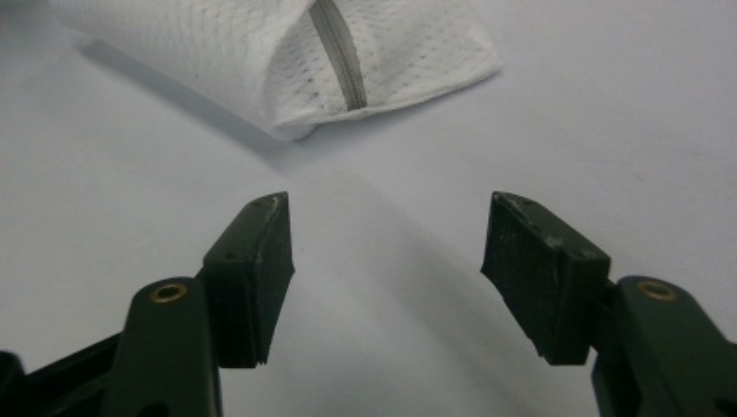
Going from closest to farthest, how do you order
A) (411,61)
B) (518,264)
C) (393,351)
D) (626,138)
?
(518,264) < (393,351) < (626,138) < (411,61)

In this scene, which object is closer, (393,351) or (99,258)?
(393,351)

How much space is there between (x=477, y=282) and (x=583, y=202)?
52 millimetres

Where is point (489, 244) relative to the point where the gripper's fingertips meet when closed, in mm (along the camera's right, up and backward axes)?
(22, -3, 15)

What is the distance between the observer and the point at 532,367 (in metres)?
0.12

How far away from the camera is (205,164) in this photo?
0.18 meters

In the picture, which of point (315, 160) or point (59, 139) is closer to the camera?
point (315, 160)

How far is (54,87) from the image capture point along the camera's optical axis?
21.5 centimetres

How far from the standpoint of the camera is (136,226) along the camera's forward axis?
0.17 meters

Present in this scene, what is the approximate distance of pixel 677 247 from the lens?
131 millimetres

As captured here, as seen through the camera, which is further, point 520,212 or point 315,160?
point 315,160

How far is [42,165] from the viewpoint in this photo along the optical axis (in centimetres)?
19.0

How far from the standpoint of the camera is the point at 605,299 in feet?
0.23

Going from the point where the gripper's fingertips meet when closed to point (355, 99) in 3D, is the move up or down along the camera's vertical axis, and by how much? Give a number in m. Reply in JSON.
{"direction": "up", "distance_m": 0.054}

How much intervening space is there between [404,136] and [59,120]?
0.610ft

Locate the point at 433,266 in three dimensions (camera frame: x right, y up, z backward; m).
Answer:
(0.024, -0.022, -0.140)

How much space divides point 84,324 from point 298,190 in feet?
0.33

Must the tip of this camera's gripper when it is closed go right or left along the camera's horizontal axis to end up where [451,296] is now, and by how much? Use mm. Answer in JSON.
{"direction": "right", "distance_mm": 21}

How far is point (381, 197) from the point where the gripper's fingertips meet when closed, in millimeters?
45

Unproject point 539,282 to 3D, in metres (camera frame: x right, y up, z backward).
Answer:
(0.035, -0.015, -0.077)

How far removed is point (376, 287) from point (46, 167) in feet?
0.59

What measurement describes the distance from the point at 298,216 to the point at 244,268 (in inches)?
3.50

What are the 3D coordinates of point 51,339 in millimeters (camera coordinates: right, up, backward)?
(-125, -52, -148)

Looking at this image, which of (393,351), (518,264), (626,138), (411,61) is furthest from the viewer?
(411,61)

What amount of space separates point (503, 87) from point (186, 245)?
0.511 feet

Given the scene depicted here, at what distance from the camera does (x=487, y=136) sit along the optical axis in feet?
0.53

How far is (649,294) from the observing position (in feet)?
0.21
